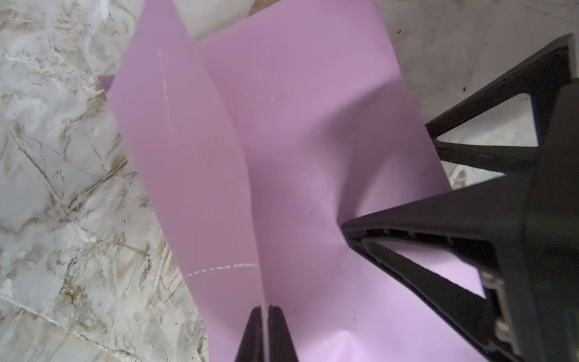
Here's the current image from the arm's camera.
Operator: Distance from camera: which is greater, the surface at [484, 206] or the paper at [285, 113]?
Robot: The paper at [285, 113] is more distant.
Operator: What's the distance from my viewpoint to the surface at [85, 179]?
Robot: Approximately 23 centimetres.
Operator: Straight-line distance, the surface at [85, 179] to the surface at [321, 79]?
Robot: I get 24 centimetres.
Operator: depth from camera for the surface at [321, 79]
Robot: 13 centimetres.
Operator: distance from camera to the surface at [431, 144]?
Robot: About 13 centimetres from the camera.
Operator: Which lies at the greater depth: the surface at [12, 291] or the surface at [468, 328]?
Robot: I think the surface at [12, 291].
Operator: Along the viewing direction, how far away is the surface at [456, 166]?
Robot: About 20 centimetres from the camera.
